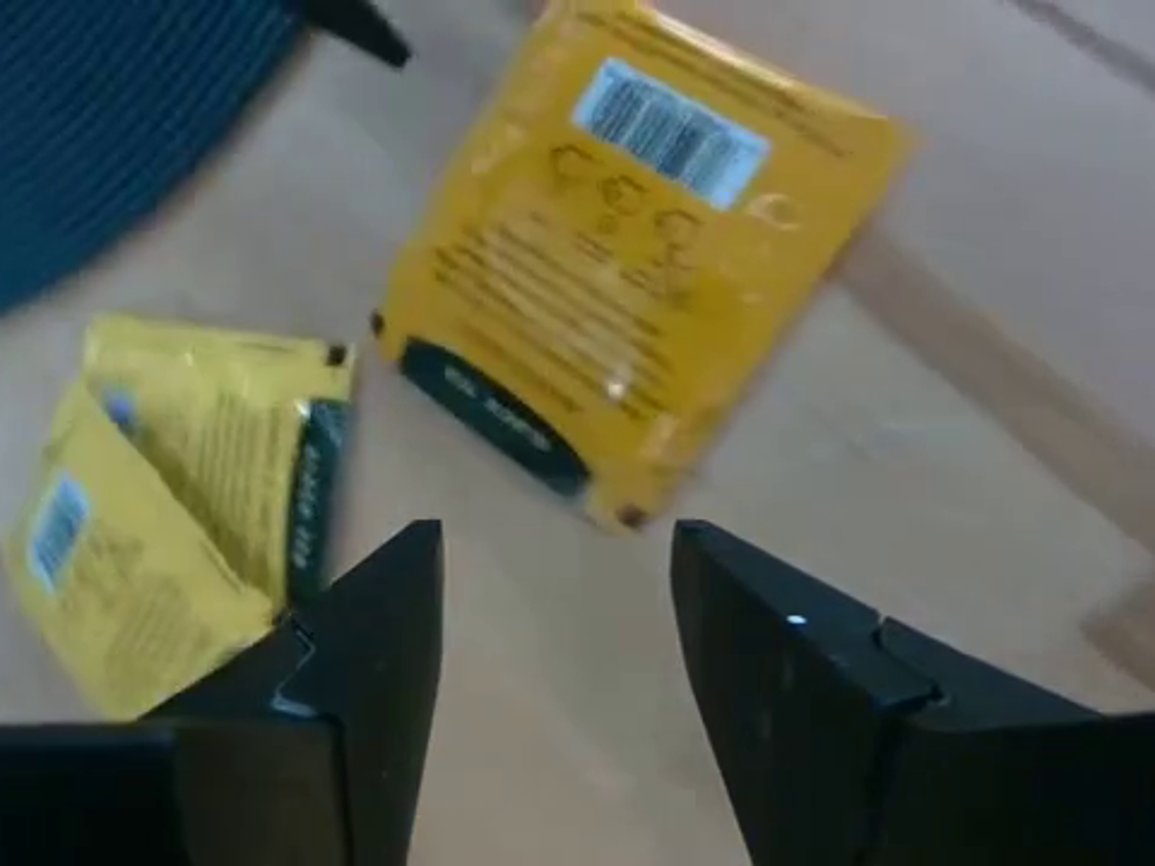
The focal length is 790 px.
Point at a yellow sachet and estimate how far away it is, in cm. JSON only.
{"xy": [665, 179], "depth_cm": 12.5}
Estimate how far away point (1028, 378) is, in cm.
10.7
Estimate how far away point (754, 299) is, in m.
0.120
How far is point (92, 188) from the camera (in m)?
0.182
